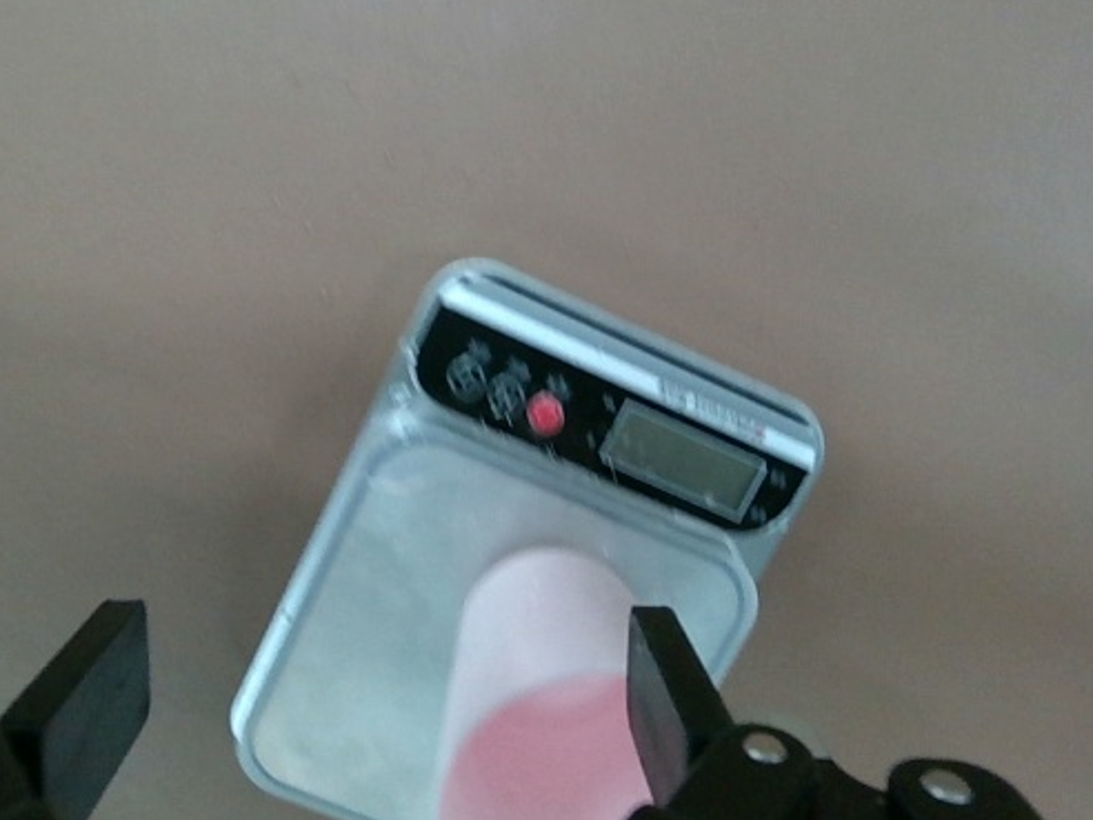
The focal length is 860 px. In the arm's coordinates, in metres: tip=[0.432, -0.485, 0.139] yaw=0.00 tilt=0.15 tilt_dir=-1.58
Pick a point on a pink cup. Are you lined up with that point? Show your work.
Pink cup: pixel (545, 690)
Where the gripper would land: (413, 400)
Offset right in the picture ≈ 0.035 m
Offset up in the picture ≈ -0.045 m
Picture right, in the arm's axes = (cos(yaw), sin(yaw)) = (cos(0.00), sin(0.00)) = (1.000, 0.000)
Picture up, in the arm's axes = (-sin(yaw), cos(yaw)) = (0.000, 1.000)
Move = offset right * picture right + offset up * picture up = 0.035 * (1.000, 0.000) + (-0.045) * (0.000, 1.000) = (0.035, -0.045) m
Target = tip + move = (0.432, -0.485) + (0.035, -0.045) = (0.467, -0.530) m
Distance to move = sqrt(0.035^2 + (-0.045)^2) = 0.057 m
Lined up (within 0.02 m)? 0.057 >= 0.02, so no
